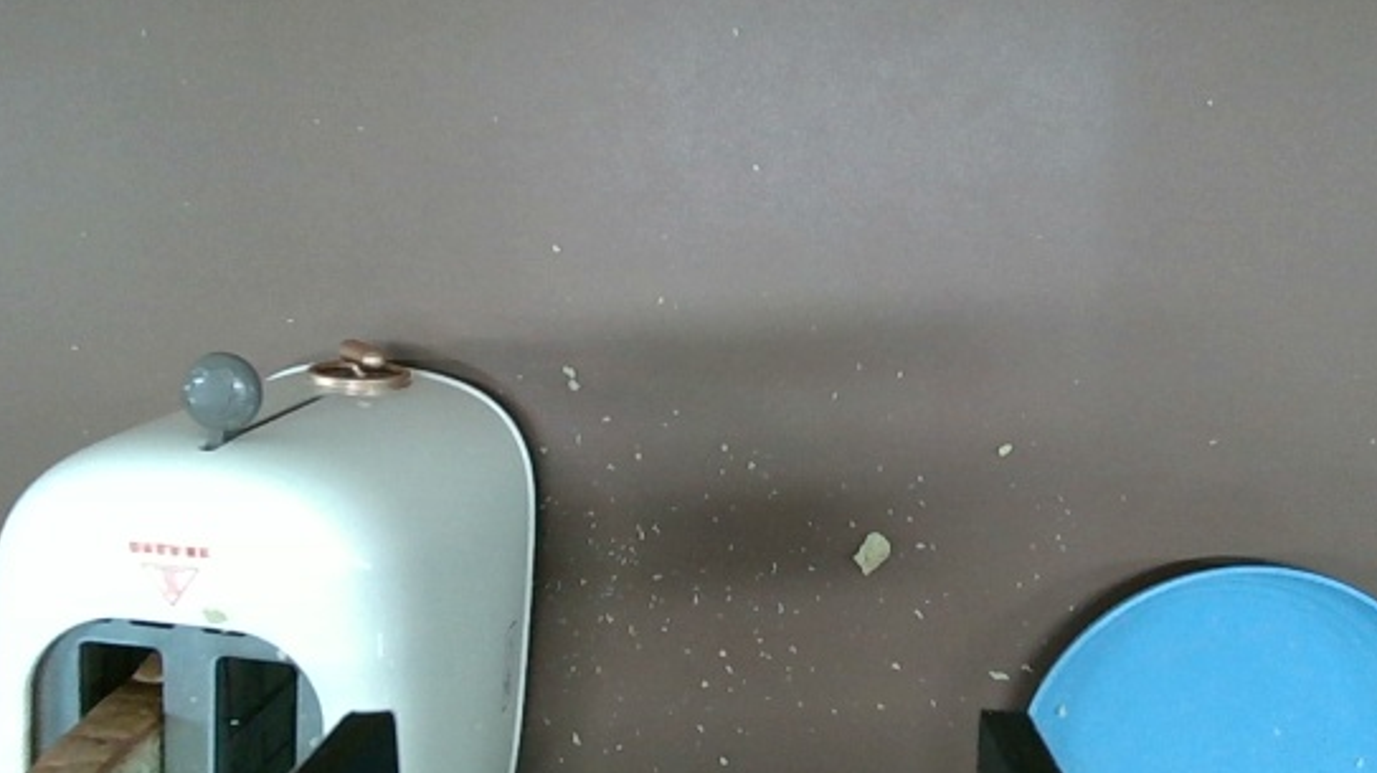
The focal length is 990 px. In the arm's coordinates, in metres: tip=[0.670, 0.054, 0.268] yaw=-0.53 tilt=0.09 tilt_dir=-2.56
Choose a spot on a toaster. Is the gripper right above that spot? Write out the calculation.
Toaster: pixel (315, 551)
Where the gripper would land: (756, 394)
Gap right in the picture ≈ -0.123 m
Gap up in the picture ≈ -0.012 m
Picture right, in the arm's axes = (cos(yaw), sin(yaw)) = (cos(-0.53), sin(-0.53)) = (0.863, -0.506)
Picture up, in the arm's axes = (-sin(yaw), cos(yaw)) = (0.506, 0.863)
Move = gap right · picture right + gap up · picture up = -0.123 · (0.863, -0.506) + (-0.012) · (0.506, 0.863) = (-0.112, 0.052) m
Goal = tip + move = (0.670, 0.054) + (-0.112, 0.052) = (0.558, 0.106) m
Length of the move = √((-0.112)² + 0.052²) = 0.123 m
Lined up (within 0.02 m)? 0.123 ≥ 0.02, so no
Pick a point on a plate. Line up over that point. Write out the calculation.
Plate: pixel (1256, 715)
Where the gripper would land: (756, 394)
Gap right in the picture ≈ 0.227 m
Gap up in the picture ≈ -0.153 m
Picture right, in the arm's axes = (cos(yaw), sin(yaw)) = (cos(-0.53), sin(-0.53)) = (0.863, -0.506)
Picture up, in the arm's axes = (-sin(yaw), cos(yaw)) = (0.506, 0.863)
Move = gap right · picture right + gap up · picture up = 0.227 · (0.863, -0.506) + (-0.153) · (0.506, 0.863) = (0.118, -0.247) m
Goal = tip + move = (0.670, 0.054) + (0.118, -0.247) = (0.788, -0.193) m
Length of the move = √(0.118² + (-0.247)²) = 0.274 m
Lined up to begin with (within 0.02 m)? 0.274 ≥ 0.02, so no
